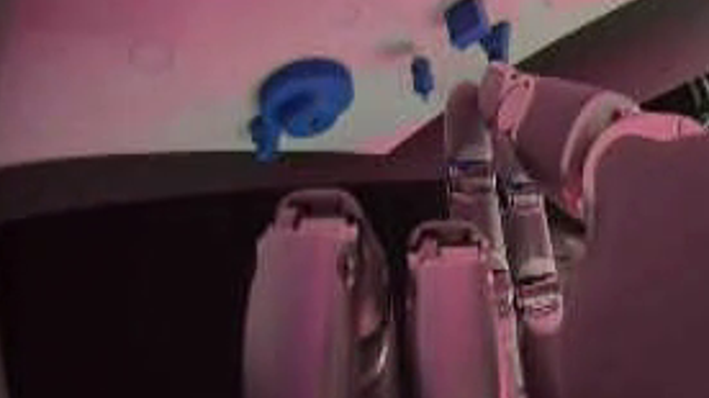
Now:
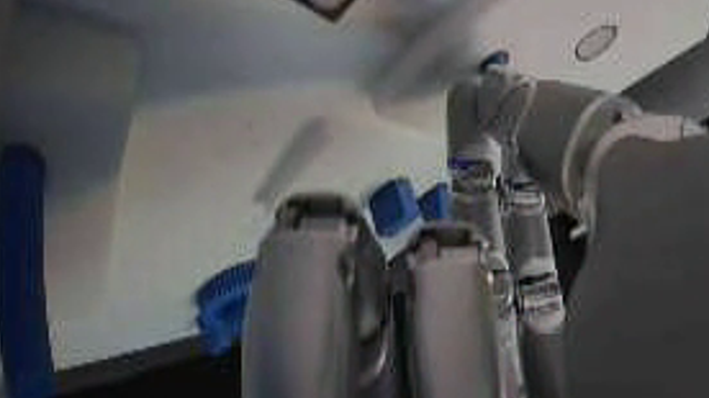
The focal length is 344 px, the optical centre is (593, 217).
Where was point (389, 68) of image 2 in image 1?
out of view
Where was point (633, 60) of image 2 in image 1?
out of view
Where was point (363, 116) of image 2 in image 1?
out of view
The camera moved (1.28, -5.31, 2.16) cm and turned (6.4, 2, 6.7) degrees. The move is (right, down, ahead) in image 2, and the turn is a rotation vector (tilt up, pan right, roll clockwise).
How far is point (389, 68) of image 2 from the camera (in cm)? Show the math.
Same point in image 1: out of view, so can't triangulate
Depth by eye: about 9.7 cm
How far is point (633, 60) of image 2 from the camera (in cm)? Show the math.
Same point in image 1: out of view, so can't triangulate
Depth by eye: about 20.2 cm
